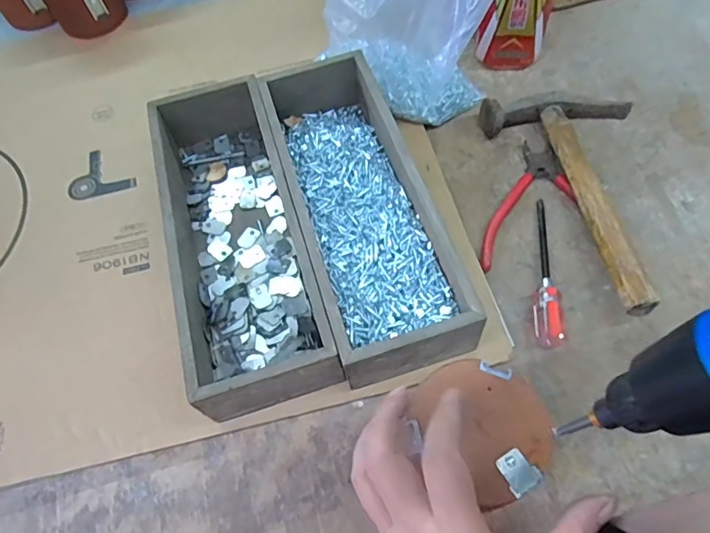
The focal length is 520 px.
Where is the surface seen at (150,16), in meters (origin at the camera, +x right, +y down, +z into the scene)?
(-0.243, -0.297, 0.620)

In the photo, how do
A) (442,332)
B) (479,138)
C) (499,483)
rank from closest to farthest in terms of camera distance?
(499,483) < (442,332) < (479,138)

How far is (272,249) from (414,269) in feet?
0.418

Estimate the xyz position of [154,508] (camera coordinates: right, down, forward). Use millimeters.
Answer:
(-143, 172, 372)

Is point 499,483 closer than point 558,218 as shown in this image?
Yes

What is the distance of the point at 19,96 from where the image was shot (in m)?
0.573

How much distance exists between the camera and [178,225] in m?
0.411

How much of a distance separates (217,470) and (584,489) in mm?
260

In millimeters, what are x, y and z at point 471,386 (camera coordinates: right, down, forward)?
(67, 69, 299)

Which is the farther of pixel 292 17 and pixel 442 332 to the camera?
pixel 292 17

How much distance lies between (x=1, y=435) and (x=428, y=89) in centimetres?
46.1

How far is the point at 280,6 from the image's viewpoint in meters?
0.587

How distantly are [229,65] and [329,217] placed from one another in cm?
25.4

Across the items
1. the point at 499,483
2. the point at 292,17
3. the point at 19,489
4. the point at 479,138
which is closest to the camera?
the point at 499,483

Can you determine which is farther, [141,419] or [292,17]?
[292,17]

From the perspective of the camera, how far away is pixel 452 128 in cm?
52.0

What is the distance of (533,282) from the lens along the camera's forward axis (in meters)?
0.431

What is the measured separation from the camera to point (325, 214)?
1.432 ft

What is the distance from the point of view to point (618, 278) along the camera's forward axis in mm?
401

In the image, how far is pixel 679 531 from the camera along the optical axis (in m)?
0.448

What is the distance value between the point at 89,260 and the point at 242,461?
8.94 inches

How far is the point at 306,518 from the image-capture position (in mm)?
363

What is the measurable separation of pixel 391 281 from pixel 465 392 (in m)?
0.118
